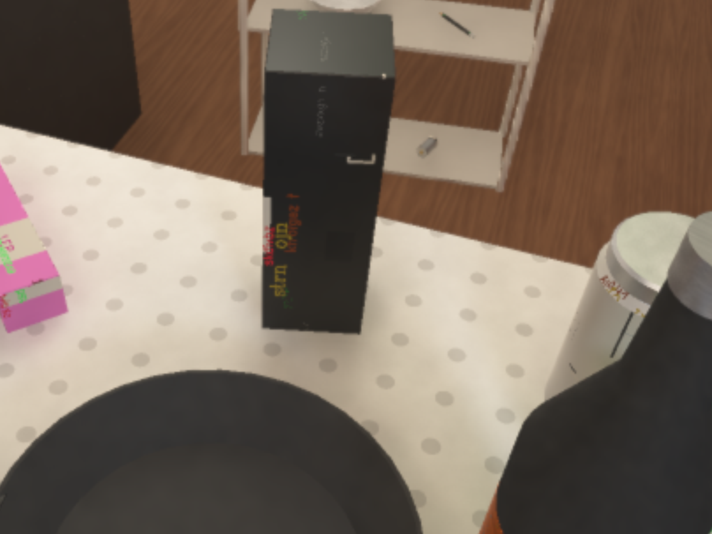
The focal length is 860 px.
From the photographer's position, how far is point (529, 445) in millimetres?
327

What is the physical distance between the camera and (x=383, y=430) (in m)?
0.56

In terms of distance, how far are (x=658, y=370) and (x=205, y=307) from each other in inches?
16.02

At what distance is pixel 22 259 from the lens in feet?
1.94

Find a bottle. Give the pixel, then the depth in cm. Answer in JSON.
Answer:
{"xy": [610, 487], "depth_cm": 29.8}

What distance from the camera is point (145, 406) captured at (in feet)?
1.70

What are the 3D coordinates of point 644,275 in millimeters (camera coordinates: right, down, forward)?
(153, 5, 474)

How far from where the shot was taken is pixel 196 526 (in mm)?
493

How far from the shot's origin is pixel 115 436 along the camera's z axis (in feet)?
1.68

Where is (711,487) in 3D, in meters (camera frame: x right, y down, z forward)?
(0.124, 0.077, 0.307)

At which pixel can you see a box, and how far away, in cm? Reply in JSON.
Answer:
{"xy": [323, 164], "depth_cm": 51.6}

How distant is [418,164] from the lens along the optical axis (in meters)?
1.87

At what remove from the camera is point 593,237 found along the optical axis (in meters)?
1.76
